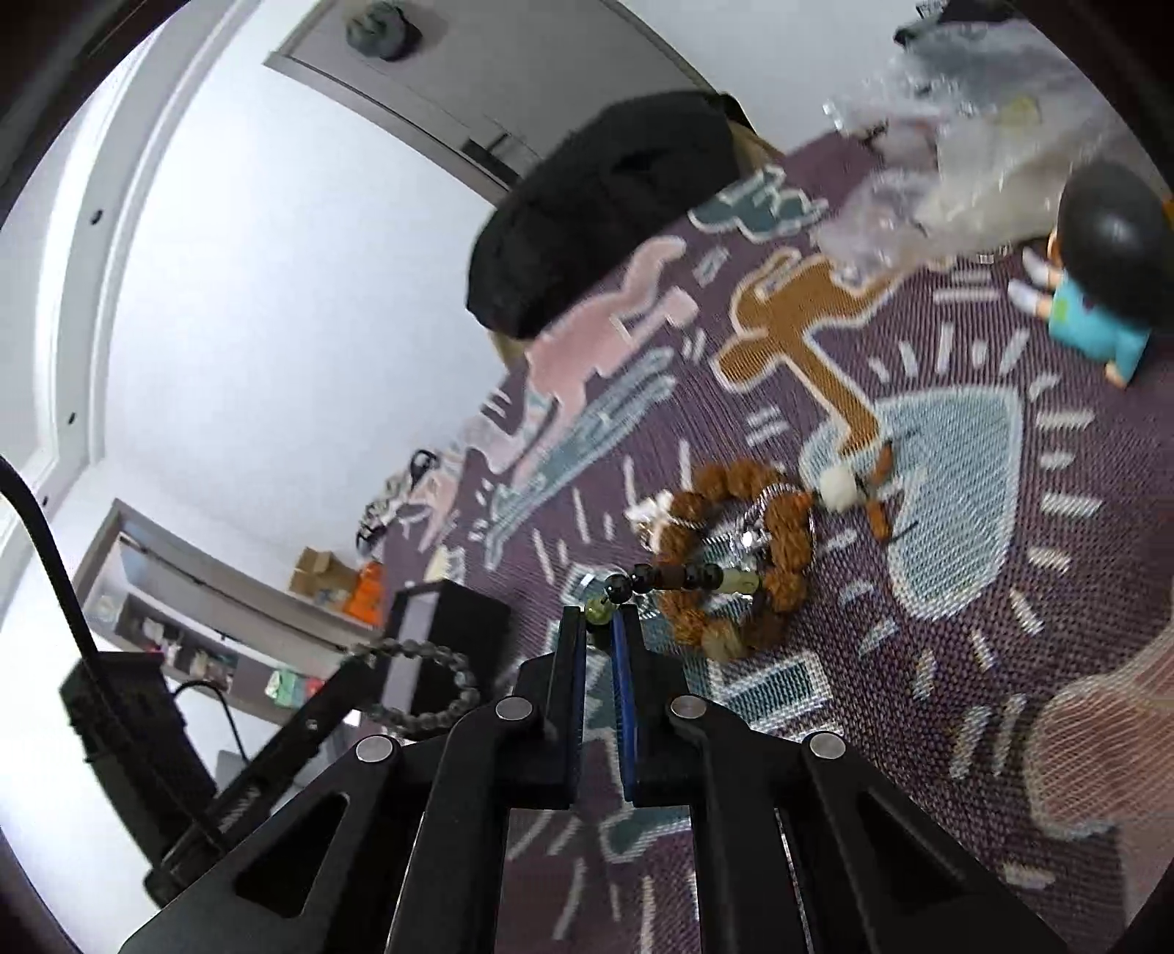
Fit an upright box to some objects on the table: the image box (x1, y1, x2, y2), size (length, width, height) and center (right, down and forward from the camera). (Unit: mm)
brown wooden bead bracelet: [657, 459, 814, 662], [91, 75, 18], [66, 36, 193] mm

